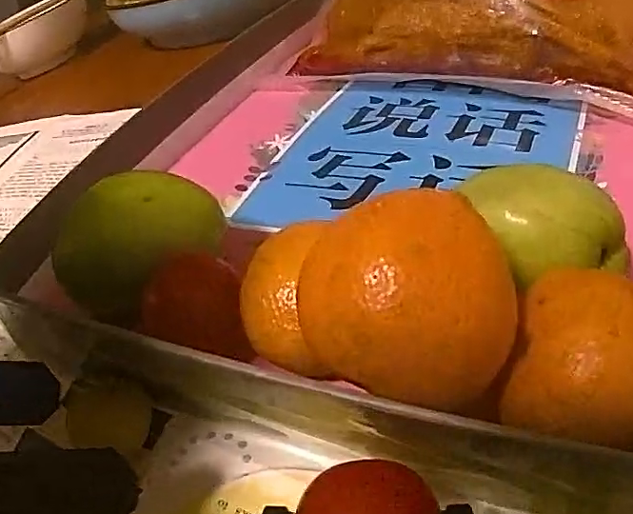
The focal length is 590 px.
Would you say the spot at (283,98) sits under 30 inches away from the camera?
yes
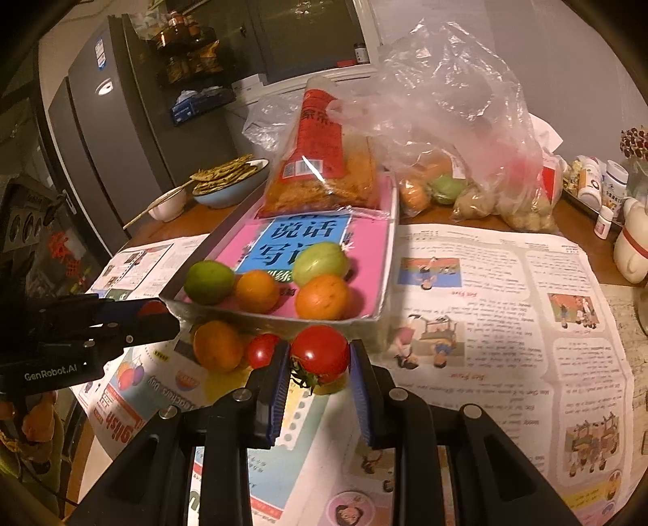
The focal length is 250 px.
Would you say the spot at (190,414) sits under 1 inch away from the camera?
no
